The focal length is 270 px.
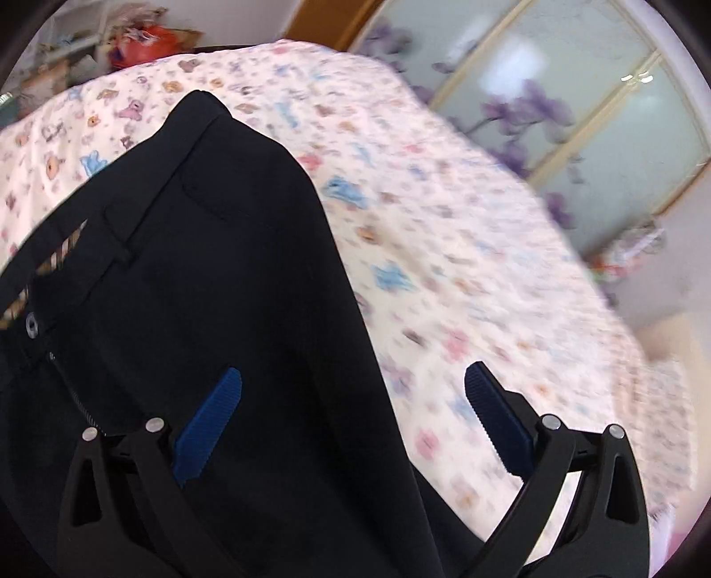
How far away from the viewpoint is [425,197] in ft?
1.255

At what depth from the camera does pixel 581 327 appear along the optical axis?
530 mm

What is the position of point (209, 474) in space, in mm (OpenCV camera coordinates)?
(-87, 110, 119)

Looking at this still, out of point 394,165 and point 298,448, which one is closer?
point 298,448

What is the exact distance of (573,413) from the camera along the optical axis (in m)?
0.302

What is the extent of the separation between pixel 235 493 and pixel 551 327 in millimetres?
521

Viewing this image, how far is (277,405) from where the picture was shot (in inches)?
6.40

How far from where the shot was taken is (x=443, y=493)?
0.587ft

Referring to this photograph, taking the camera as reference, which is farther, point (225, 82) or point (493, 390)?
point (225, 82)

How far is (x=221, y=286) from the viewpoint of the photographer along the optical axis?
173mm

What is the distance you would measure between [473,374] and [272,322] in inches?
5.27

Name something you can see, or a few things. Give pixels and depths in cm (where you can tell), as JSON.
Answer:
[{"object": "bedspread", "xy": [444, 222], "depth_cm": 37.7}, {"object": "rack", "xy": [68, 47]}]

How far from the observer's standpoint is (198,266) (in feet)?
0.552

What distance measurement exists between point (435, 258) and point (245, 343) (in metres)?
0.238

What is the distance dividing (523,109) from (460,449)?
1.918 metres

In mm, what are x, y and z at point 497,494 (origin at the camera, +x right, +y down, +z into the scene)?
(145, 208, 194)

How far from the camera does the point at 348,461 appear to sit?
0.158 meters
